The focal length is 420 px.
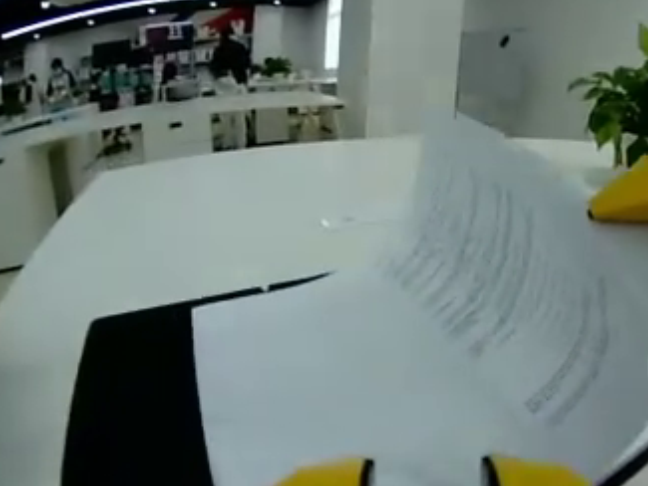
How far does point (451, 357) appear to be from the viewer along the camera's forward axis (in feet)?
0.948

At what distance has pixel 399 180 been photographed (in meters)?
0.758

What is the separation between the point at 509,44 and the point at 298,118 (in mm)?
2628

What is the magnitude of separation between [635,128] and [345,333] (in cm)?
77.4

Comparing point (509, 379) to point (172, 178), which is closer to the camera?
point (509, 379)

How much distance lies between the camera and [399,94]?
283.7 centimetres

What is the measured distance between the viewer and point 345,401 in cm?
26.4

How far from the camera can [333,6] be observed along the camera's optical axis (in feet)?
20.158

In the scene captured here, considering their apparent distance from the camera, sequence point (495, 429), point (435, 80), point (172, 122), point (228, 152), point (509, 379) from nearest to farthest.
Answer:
point (495, 429)
point (509, 379)
point (228, 152)
point (172, 122)
point (435, 80)

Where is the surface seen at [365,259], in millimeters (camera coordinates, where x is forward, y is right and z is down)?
(462, 46, 19)

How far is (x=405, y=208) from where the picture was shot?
618mm

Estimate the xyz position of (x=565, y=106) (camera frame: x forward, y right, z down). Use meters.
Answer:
(2.572, 1.693, -1.039)

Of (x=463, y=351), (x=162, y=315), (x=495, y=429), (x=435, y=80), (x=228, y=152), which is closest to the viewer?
(x=495, y=429)

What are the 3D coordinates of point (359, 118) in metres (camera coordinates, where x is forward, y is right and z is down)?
(2.897, 0.228, -0.886)

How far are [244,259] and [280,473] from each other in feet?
0.954

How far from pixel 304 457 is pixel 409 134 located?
298.2cm

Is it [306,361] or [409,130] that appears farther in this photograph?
[409,130]

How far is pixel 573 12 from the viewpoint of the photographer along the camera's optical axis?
2.349 m

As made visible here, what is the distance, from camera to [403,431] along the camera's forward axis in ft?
0.766

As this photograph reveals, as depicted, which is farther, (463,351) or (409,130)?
(409,130)

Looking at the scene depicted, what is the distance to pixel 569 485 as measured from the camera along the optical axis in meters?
0.074

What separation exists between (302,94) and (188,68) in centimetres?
222.4

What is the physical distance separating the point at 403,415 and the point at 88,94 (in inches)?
237.87
